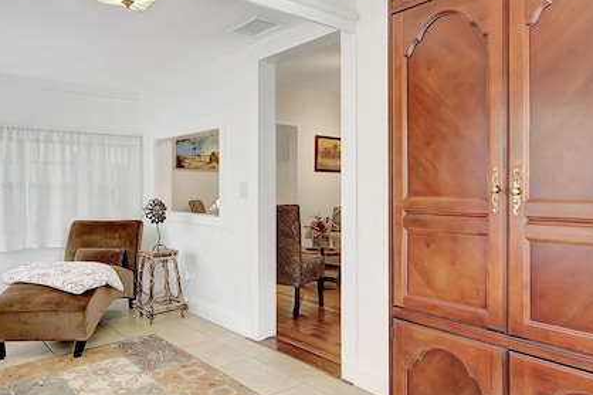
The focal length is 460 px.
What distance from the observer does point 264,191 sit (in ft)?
12.3

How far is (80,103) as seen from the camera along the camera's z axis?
4984 mm

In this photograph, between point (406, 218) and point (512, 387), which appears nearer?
point (512, 387)

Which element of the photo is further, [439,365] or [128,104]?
[128,104]

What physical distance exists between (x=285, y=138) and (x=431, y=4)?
4599 mm

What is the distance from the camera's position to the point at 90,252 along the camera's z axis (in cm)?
441

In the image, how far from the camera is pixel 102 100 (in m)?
5.13

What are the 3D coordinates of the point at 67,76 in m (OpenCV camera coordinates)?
(-2.36, -1.25, 4.55)

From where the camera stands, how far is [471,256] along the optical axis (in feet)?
5.69

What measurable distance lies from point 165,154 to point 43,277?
2.06m

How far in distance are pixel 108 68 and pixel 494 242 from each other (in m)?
3.96

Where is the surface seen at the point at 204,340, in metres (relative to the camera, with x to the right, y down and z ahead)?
(-0.76, 1.17, 3.74)

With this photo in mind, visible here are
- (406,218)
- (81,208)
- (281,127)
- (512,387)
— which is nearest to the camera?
(512,387)

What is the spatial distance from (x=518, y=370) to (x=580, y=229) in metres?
0.52

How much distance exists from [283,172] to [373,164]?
12.5 feet

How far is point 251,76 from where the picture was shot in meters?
3.76

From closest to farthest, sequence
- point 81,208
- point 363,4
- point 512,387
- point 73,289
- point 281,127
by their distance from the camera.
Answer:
point 512,387 → point 363,4 → point 73,289 → point 81,208 → point 281,127

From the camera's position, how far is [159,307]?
4468mm

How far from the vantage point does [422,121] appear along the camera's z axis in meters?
1.87

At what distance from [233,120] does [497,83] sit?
2666mm

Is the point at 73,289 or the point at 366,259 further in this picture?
the point at 73,289

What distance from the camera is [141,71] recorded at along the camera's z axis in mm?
4496

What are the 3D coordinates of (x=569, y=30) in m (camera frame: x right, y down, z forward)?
(0.85, -0.52, 1.48)
